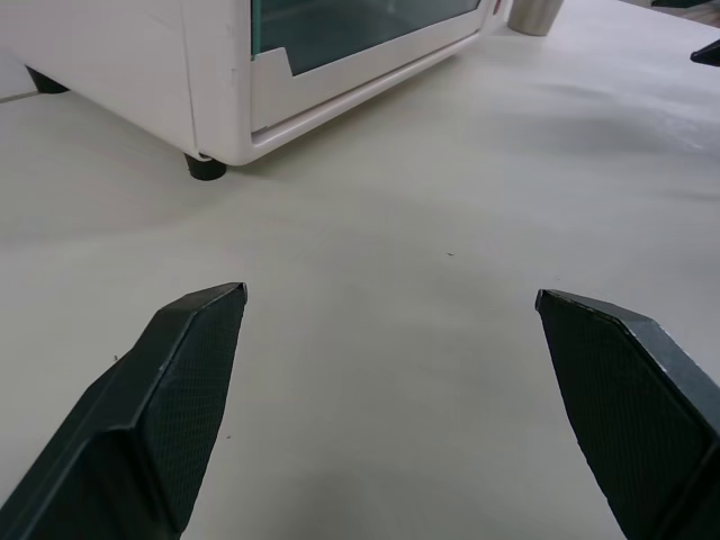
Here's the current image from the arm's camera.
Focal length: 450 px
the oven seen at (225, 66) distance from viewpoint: 16cm
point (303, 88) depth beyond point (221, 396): 12cm
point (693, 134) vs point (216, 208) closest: point (216, 208)
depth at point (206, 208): 20cm
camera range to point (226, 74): 16cm
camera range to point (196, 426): 7cm
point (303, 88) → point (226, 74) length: 5cm
